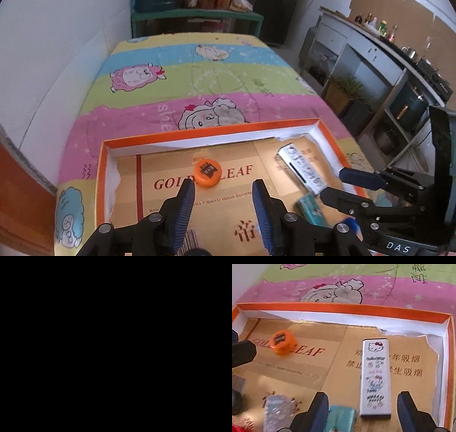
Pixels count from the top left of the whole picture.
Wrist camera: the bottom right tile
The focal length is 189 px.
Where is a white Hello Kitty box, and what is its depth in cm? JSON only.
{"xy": [375, 375], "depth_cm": 16.3}
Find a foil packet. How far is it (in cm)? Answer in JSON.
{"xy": [277, 409], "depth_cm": 14.5}
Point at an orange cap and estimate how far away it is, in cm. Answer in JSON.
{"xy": [282, 342], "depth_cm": 20.3}
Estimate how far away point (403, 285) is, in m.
0.26
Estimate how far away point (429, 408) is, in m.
0.15
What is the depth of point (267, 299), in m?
0.29
